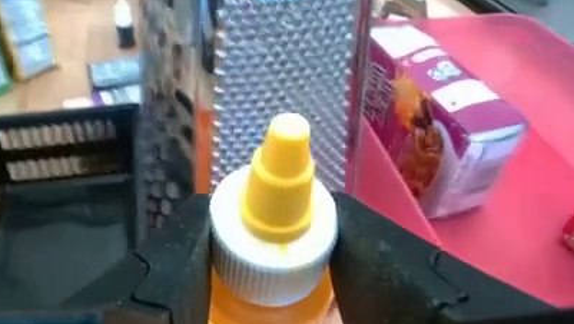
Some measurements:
Distance from camera to pixel (37,247): does it exceed 100 mm? (Y/N) Y
Distance from camera to pixel (385,298): does it exceed 100 mm? (Y/N) N
Distance from camera to pixel (116,293): does it exceed 30 mm? (Y/N) Y
Distance from camera to pixel (411,13): does it exceed 300 mm? (Y/N) Y
Distance from camera to pixel (26,126): does it exceed 500 mm? (Y/N) N
